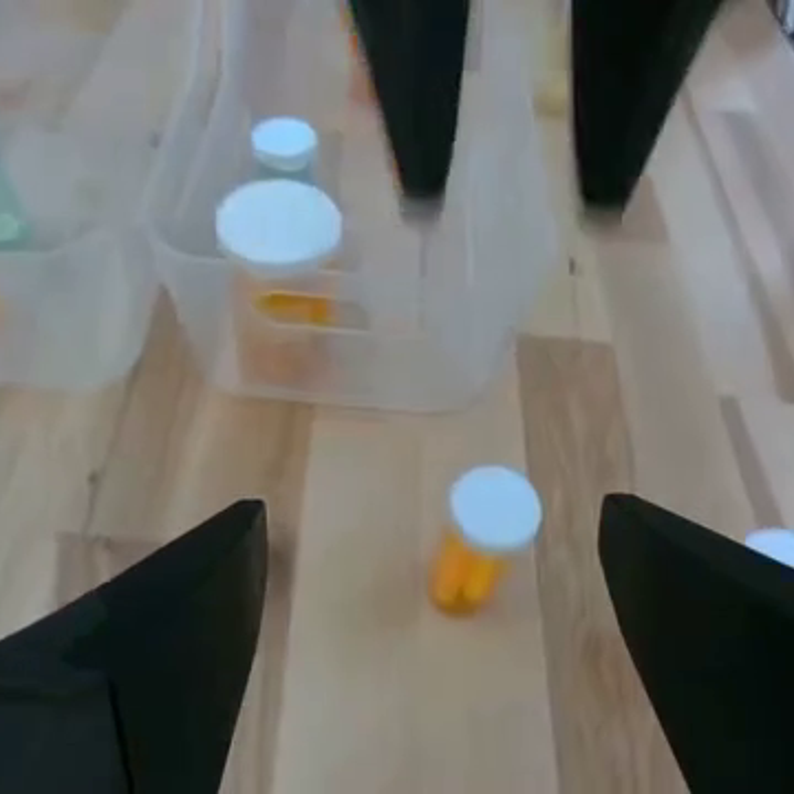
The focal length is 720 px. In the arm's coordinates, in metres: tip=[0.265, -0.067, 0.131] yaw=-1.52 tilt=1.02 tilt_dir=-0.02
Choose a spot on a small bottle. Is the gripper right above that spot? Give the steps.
Small bottle: at (497, 510)
Spot straight below the gripper: (348, 746)
Offset right in the image ≈ 0.036 m
Offset up in the image ≈ 0.049 m
Image right, in the arm's axes = (cos(yaw), sin(yaw)) = (cos(-1.52), sin(-1.52)) = (0.051, -0.999)
Image up, in the arm's axes = (-sin(yaw), cos(yaw)) = (0.999, 0.051)
Move = offset right × image right + offset up × image up = 0.036 × (0.051, -0.999) + 0.049 × (0.999, 0.051) = (0.051, -0.033) m
New position = tip + move = (0.265, -0.067) + (0.051, -0.033) = (0.316, -0.100) m
Distance to move = √(0.051² + (-0.033)²) = 0.061 m
Lined up (within 0.02 m)? 0.061 ≥ 0.02, so no
